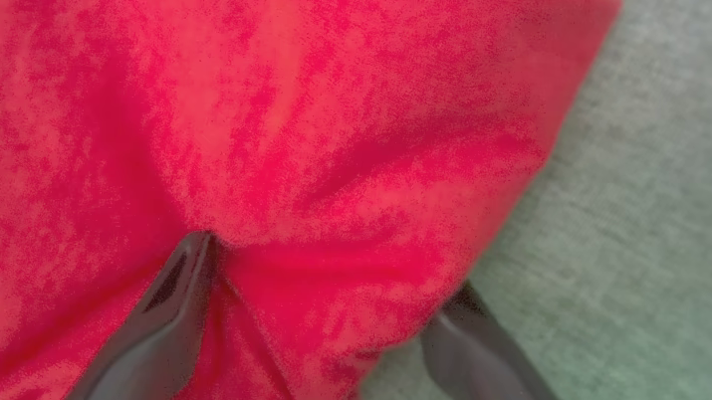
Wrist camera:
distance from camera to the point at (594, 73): 0.070m
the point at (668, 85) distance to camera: 0.068m
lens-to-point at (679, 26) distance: 0.067m
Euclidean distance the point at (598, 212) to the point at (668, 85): 0.019m
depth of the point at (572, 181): 0.071m
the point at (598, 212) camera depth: 0.070m
